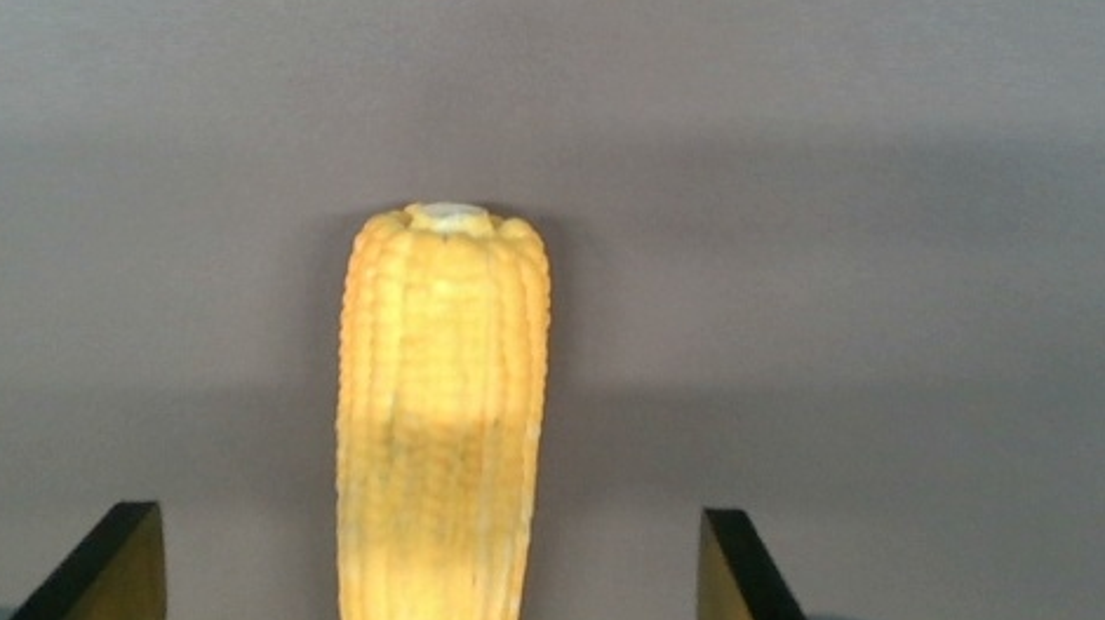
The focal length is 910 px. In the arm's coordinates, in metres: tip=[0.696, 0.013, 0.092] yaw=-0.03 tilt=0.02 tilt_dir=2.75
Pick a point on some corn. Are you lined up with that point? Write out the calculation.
Corn: at (450, 282)
Spot straight below the gripper: (455, 435)
Offset right in the image ≈ 0.000 m
Offset up in the image ≈ 0.035 m
Image right, in the arm's axes = (cos(yaw), sin(yaw)) = (cos(-0.03), sin(-0.03)) = (1.000, -0.030)
Image up, in the arm's axes = (-sin(yaw), cos(yaw)) = (0.030, 1.000)
Move = offset right × image right + offset up × image up = 0.000 × (1.000, -0.030) + 0.035 × (0.030, 1.000) = (0.001, 0.035) m
Target = tip + move = (0.696, 0.013) + (0.001, 0.035) = (0.697, 0.048) m
Length of the move = √(0.001² + 0.035²) = 0.035 m
Lined up (within 0.02 m)? 0.035 ≥ 0.02, so no
